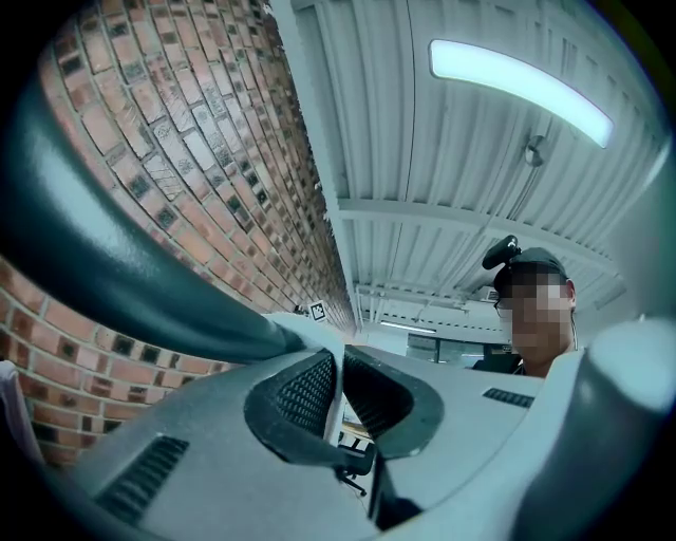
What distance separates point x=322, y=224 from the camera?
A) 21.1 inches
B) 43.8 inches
B
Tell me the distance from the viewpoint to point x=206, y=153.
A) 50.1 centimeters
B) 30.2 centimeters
B
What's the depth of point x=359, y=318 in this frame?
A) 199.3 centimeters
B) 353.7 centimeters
B
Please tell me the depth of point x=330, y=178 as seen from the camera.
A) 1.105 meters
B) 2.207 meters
A
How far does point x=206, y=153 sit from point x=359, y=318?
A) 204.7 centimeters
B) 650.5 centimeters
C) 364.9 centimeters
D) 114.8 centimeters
C
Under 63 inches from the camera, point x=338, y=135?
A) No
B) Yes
B
